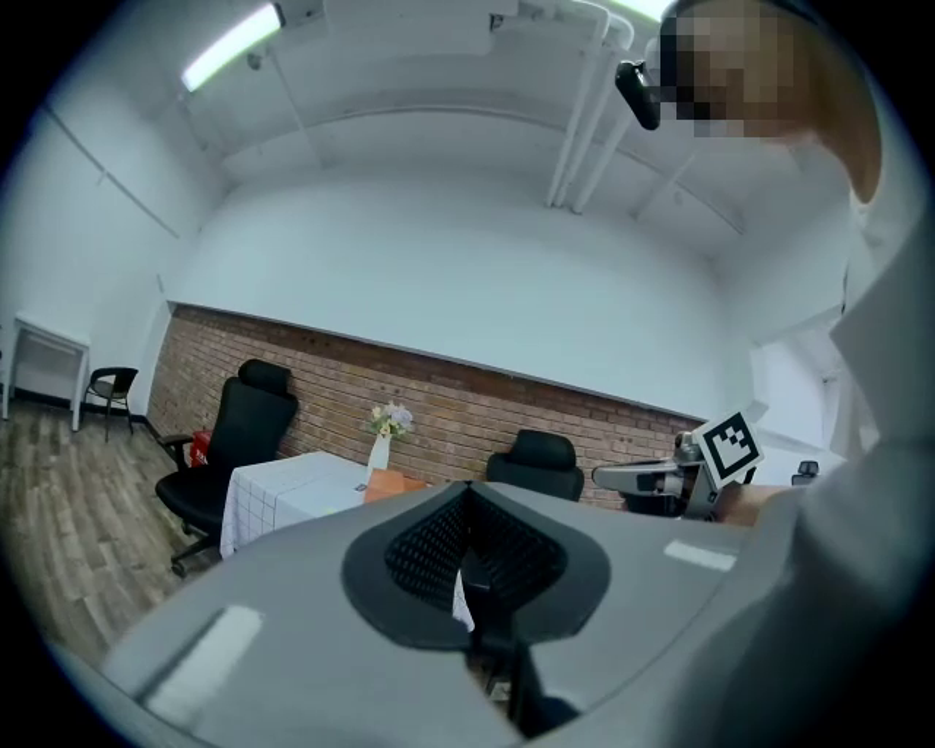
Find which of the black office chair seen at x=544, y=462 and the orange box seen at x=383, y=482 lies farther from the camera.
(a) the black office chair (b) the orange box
a
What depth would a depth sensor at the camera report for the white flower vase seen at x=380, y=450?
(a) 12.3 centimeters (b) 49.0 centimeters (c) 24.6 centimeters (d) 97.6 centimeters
d
